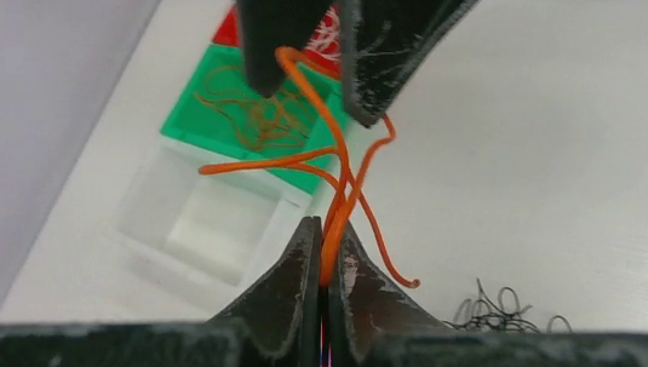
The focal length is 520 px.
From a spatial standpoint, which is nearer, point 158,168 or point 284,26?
point 284,26

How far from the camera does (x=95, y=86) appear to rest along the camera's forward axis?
2.502ft

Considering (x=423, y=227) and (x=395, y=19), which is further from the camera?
(x=423, y=227)

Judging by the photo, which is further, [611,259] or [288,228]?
[288,228]

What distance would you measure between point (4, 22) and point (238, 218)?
0.388 metres

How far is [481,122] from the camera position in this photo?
0.510 meters

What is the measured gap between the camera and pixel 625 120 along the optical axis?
45.6 centimetres

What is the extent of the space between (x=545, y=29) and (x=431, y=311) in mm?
306

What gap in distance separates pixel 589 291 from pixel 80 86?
0.685 meters

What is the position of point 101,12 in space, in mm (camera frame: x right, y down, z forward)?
(-323, -248, 751)

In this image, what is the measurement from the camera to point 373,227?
50.8 cm

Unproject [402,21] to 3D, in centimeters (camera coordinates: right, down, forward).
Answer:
(2.1, -4.3, 13.6)

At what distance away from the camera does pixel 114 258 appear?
0.629 m

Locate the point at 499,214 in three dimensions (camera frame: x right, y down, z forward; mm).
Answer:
(158, 28, 468)

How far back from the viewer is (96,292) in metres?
0.620

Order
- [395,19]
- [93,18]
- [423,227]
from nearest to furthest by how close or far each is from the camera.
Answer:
[395,19] → [423,227] → [93,18]

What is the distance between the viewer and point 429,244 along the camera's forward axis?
48.3 cm

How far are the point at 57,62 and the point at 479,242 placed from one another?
598 millimetres

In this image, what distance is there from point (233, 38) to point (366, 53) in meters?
0.501

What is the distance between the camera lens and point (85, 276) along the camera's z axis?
63.5 cm

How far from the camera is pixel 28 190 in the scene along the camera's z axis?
703 millimetres

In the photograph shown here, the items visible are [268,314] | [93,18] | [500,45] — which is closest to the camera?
[268,314]

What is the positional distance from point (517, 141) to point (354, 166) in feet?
0.535
